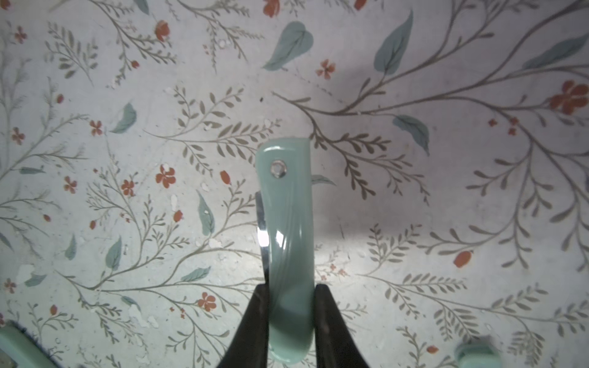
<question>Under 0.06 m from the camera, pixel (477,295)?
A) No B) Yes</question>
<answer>A) No</answer>
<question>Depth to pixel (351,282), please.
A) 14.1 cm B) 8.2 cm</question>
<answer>A) 14.1 cm</answer>
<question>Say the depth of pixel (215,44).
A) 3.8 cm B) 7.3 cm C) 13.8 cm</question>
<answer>C) 13.8 cm</answer>
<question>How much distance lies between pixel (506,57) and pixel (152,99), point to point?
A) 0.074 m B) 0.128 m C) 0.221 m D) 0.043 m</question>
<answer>C) 0.221 m</answer>
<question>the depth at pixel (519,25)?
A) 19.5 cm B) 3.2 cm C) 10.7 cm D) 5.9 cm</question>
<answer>C) 10.7 cm</answer>
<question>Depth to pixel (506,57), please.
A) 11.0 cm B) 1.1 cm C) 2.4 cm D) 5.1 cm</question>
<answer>A) 11.0 cm</answer>
